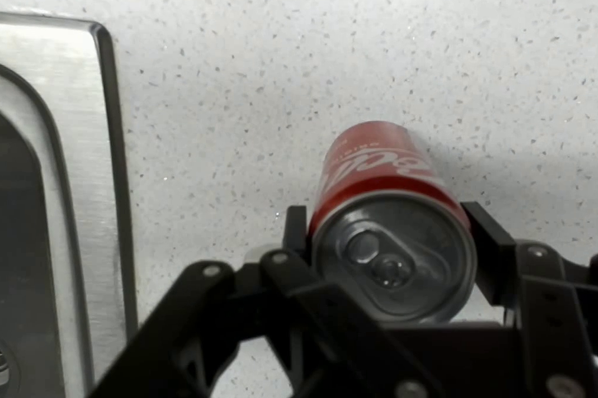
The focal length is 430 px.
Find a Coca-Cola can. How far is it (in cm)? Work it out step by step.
Location: (390, 224)
Opposite edges: (310, 221), (469, 221)
Apparent size = 469 - 310 = 159 px
Real size: about 5.1 cm
Distance = focal length * real size / apparent size = 430 * 5.1 / 159 = 13.8 cm
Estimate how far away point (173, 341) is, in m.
0.091
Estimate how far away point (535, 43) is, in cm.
24.2
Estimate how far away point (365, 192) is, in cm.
14.0
